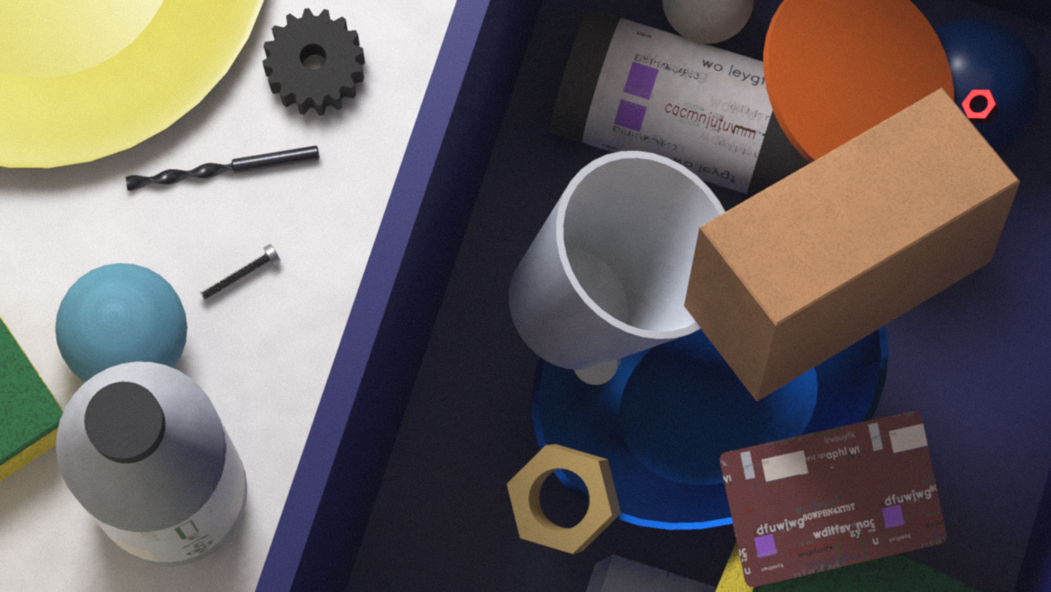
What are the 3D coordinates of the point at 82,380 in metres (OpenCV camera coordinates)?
(-0.191, 0.036, 1.427)

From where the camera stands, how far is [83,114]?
1.470 metres

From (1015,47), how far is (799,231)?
0.226 m

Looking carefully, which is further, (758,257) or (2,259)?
(2,259)

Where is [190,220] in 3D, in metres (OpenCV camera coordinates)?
(-0.149, -0.034, 1.472)

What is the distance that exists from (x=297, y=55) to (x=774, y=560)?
13.18 inches

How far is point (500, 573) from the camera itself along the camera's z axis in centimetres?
143.6

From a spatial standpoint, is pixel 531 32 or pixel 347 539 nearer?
pixel 347 539

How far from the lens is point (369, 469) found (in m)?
1.374

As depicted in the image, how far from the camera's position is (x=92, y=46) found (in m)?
1.485

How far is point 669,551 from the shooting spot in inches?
56.62

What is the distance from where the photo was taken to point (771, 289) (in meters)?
1.240

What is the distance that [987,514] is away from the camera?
1.442m

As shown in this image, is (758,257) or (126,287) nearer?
(758,257)

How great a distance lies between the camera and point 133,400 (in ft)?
4.180

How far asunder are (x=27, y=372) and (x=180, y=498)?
0.142 metres

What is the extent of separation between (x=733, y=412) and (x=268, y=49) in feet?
0.896
